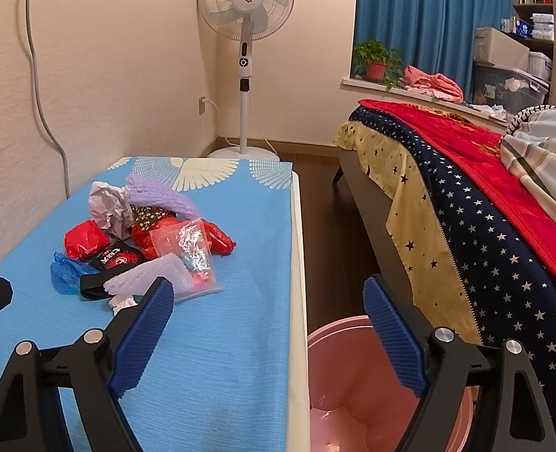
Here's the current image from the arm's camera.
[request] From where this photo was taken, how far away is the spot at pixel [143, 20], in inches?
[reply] Estimated at 21.9 inches.
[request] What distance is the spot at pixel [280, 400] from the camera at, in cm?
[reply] 20.9 centimeters, roughly.
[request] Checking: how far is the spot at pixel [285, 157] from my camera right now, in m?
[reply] Estimated at 1.579 meters.
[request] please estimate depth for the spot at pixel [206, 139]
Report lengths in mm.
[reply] The depth is 1429 millimeters.
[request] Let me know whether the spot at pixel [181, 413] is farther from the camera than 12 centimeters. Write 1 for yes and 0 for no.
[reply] 1
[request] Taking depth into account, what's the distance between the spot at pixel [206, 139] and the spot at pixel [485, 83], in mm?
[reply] Just about 2305 millimeters.
